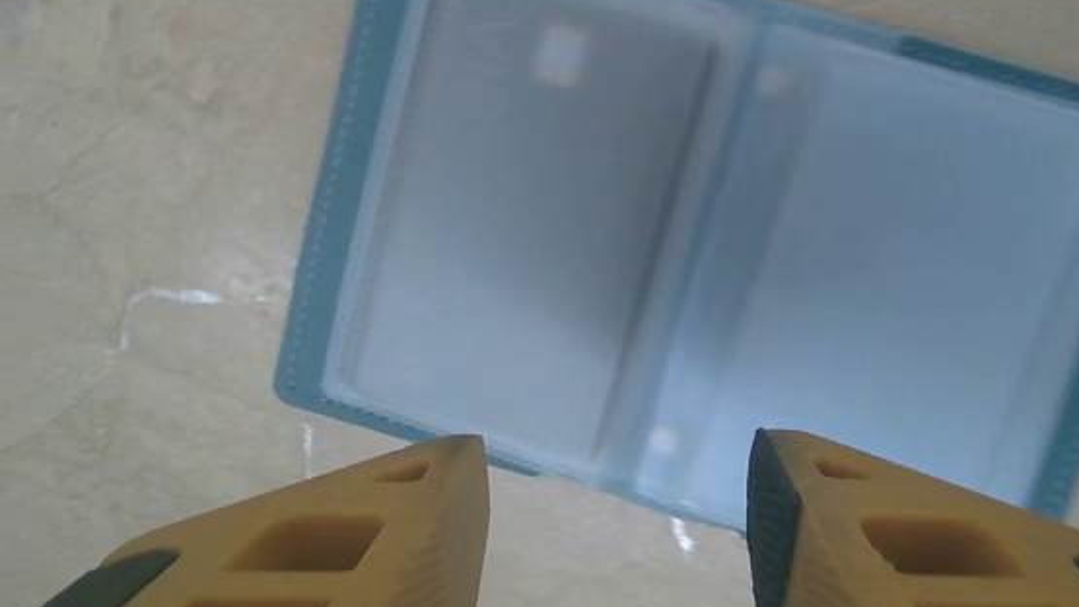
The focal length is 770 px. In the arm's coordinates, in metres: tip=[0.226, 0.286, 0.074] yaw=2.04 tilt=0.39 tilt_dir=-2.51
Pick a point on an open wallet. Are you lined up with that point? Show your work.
Open wallet: at (737, 236)
Spot straight below the gripper: (644, 344)
Gap right in the picture ≈ 0.018 m
Gap up in the picture ≈ 0.021 m
Picture right, in the arm's axes = (cos(yaw), sin(yaw)) = (cos(2.04), sin(2.04)) = (-0.452, 0.892)
Picture up, in the arm's axes = (-sin(yaw), cos(yaw)) = (-0.892, -0.452)
Move = gap right · picture right + gap up · picture up = 0.018 · (-0.452, 0.892) + 0.021 · (-0.892, -0.452) = (-0.027, 0.007) m
Goal = tip + move = (0.226, 0.286) + (-0.027, 0.007) = (0.199, 0.293) m
Length of the move = √((-0.027)² + 0.007²) = 0.028 m
Lined up (within 0.02 m)? 0.028 ≥ 0.02, so no
